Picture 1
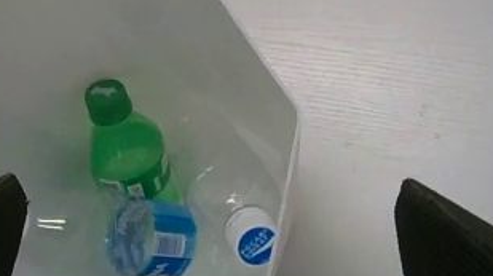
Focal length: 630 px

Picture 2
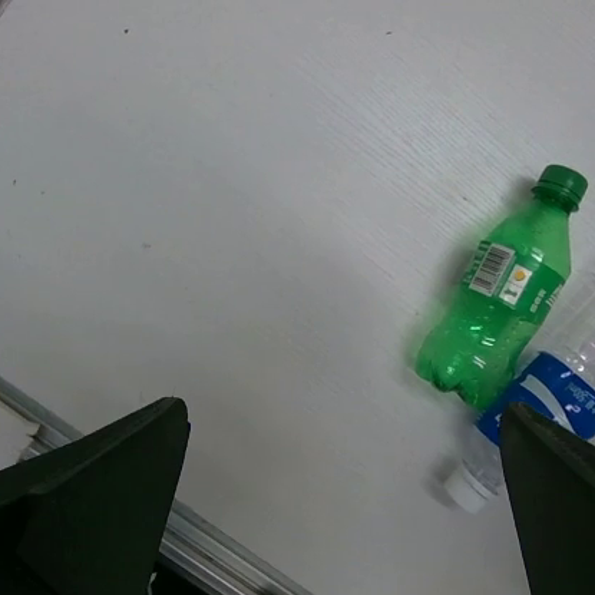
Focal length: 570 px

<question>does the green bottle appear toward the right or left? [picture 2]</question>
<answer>right</answer>
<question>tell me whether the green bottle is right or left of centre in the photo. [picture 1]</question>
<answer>left</answer>
